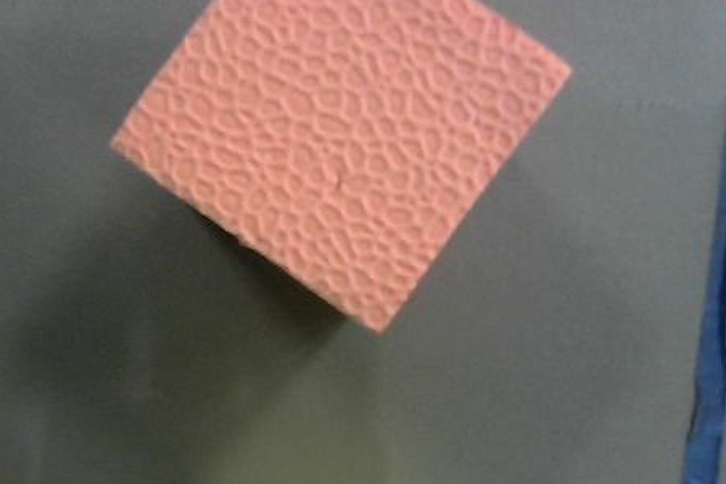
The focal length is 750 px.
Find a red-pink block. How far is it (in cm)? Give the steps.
Position in the image: (343, 98)
Endpoints: (206, 9), (472, 202)
Size in the image = sqrt((472 - 206)^2 + (202 - 9)^2) = 329 px
Actual size: about 5.8 cm
Depth = focal length * actual size / size in the image = 750 * 5.8 / 329 = 13.2 cm
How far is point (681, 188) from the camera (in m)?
0.197
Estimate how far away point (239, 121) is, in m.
0.133
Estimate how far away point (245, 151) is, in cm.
13.3
